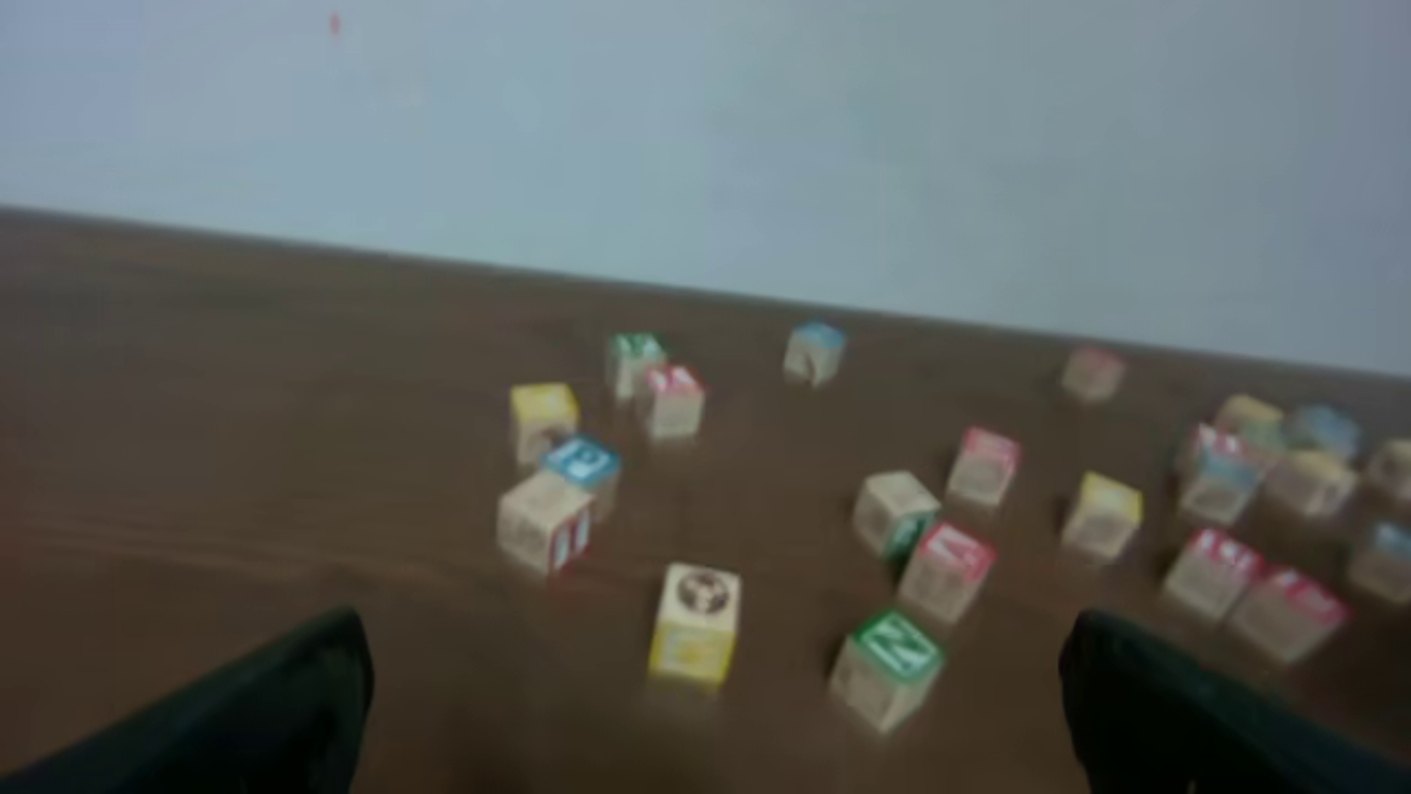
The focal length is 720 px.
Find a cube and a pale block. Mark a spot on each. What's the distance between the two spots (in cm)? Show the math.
Cube: at (953, 561), depth ≈ 32.4 cm
Pale block: at (545, 506), depth ≈ 31.0 cm
Gap across the image ≈ 18.3 cm
Depth gap = 32.4 - 31.0 = 1.4 cm
Total distance = √(gap across the image² + depth gap²) = √(18.3² + 1.4²) = 18.4 cm
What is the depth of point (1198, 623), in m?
0.361
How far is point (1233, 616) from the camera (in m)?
0.363
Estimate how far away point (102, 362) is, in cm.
39.4
